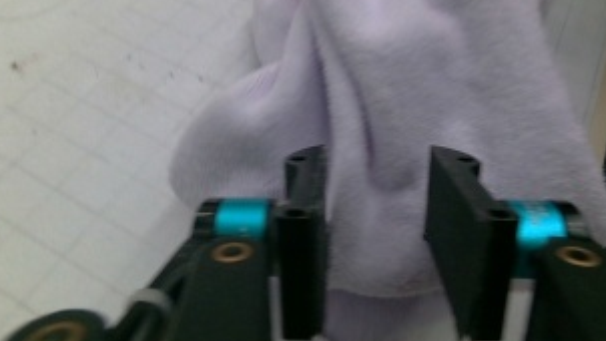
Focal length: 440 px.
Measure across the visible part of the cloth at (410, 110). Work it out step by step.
Physical size: about 13.2 cm
Opposite edges: (171, 169), (559, 75)
Apparent size = sqrt((559 - 171)^2 + (169 - 75)^2) = 399 px
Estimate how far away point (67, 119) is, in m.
0.196
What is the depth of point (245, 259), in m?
0.067
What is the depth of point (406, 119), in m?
0.127
